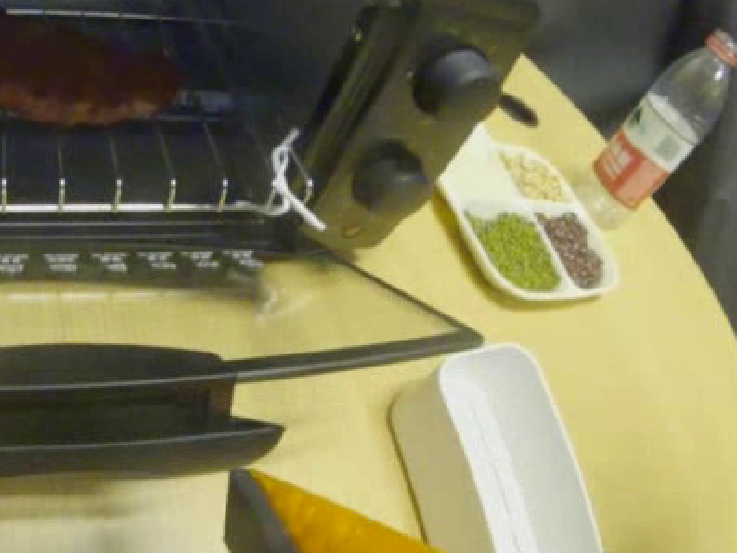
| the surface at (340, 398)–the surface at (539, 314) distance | 185 millimetres |
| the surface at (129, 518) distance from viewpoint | 217 millimetres |
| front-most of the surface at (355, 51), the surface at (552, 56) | the surface at (355, 51) |
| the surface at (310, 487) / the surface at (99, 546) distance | 101 millimetres |
